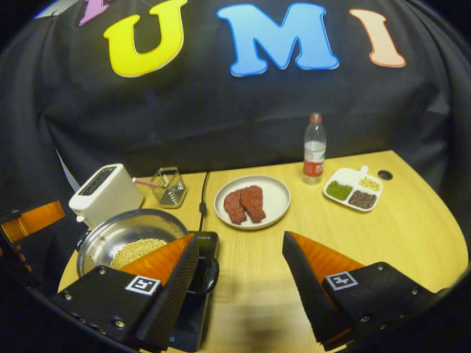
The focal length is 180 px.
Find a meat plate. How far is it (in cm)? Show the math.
Position in the image: (276, 193)
Edges: (214, 202), (289, 202)
Span in the image = 289 − 214 = 75 px
Actual span ≈ 20.9 cm
Depth = focal length × actual span ÷ span in the image = 180 × 20.9 ÷ 75 = 50.2 cm
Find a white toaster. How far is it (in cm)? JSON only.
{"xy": [107, 197], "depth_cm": 36.9}
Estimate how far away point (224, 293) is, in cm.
27.7
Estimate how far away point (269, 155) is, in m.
0.637
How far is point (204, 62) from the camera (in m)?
0.459
